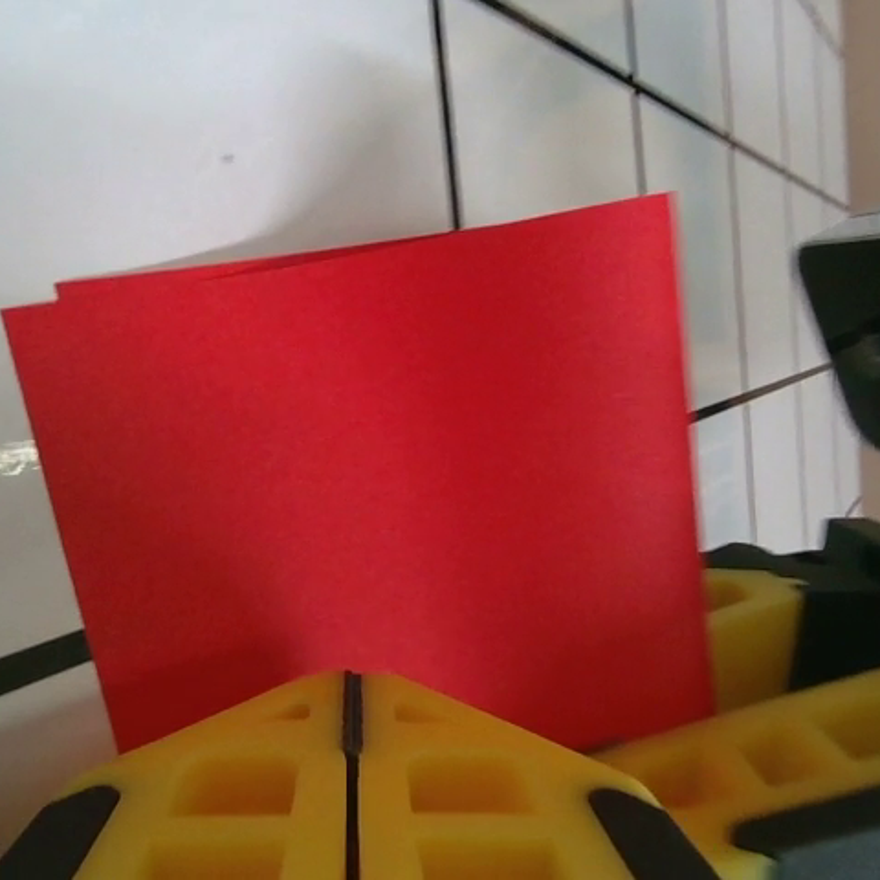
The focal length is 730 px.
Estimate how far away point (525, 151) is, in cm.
15.9
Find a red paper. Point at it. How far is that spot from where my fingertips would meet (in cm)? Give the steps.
Where the fingertips would meet: pixel (354, 708), depth ≈ 9.4 cm
Red paper: pixel (402, 457), depth ≈ 9.6 cm
Ahead = object depth - fingertip depth = 9.6 - 9.4 = 0.2 cm
Right of the fingertips ≈ 0.6 cm
Down from the fingertips ≈ -3.2 cm
Distance = √(ahead² + right² + down²) = √(0.2² + 0.6² + (-3.2)²) = 3.3 cm
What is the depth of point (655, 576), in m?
0.10
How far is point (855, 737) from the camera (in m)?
0.10
